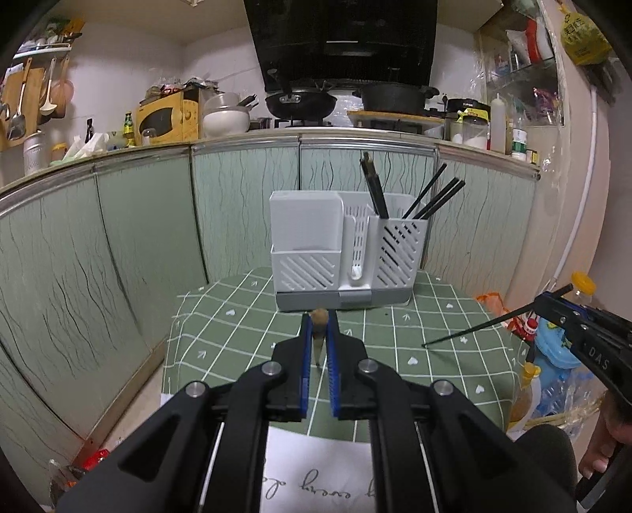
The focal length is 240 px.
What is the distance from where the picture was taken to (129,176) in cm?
54.2

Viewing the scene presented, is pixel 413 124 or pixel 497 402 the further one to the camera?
pixel 413 124

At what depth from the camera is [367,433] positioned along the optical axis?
0.210 metres

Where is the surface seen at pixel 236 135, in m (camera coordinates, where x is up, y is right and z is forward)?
(0.452, -0.284, 0.749)

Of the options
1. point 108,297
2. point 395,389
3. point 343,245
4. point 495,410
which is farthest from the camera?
point 108,297

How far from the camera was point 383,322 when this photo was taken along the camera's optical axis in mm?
377

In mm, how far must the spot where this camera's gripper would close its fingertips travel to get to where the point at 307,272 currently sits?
243

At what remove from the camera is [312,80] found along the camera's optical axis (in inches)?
33.42

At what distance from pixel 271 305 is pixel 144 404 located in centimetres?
69.4

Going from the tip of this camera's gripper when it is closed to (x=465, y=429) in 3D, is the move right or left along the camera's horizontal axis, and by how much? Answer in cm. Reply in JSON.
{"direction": "right", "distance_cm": 4.5}

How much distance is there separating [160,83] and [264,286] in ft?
4.373

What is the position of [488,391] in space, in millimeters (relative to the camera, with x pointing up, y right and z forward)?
(-174, 231, 233)

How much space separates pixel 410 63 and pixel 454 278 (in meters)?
1.038

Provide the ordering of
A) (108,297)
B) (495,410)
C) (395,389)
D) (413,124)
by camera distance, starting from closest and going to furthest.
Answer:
(395,389)
(495,410)
(108,297)
(413,124)

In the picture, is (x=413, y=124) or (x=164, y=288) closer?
(x=164, y=288)

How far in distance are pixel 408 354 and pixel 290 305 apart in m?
0.200

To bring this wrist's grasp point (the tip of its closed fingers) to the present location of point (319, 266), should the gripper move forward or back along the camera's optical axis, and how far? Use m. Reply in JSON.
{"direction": "forward", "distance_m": 0.237}

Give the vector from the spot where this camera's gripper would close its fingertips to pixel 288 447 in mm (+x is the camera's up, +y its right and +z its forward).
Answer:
(-153, -28, 64)

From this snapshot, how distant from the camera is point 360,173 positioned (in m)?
0.739

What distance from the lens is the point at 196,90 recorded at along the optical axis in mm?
848

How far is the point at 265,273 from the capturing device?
513 mm

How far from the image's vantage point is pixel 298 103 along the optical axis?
0.827 metres

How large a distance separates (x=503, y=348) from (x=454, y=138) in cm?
78.5

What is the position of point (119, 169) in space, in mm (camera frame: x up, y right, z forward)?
(273, -573, 495)

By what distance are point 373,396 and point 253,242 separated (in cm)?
90.4

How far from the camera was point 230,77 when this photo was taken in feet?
3.678

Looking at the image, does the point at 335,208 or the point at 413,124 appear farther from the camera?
the point at 413,124
